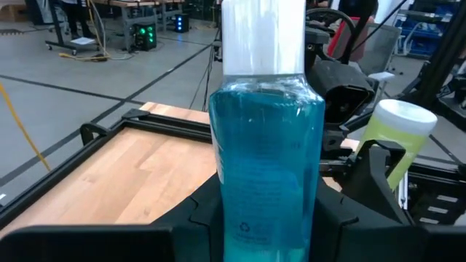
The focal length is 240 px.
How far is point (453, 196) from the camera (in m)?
0.601
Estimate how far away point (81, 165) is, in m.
0.518
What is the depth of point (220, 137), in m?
0.072
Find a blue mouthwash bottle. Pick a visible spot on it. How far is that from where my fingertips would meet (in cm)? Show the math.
Where the fingertips would meet: at (256, 174), depth ~ 11.0 cm
Blue mouthwash bottle: at (266, 145), depth ~ 6.7 cm
Forward = object depth - fingertip depth = 6.7 - 11.0 = -4.3 cm
Right of the fingertips ~ -0.1 cm
Down from the fingertips ~ -1.5 cm
Total distance = sqrt(forward**2 + right**2 + down**2) = sqrt((-4.3)**2 + (-0.1)**2 + (-1.5)**2) = 4.6 cm
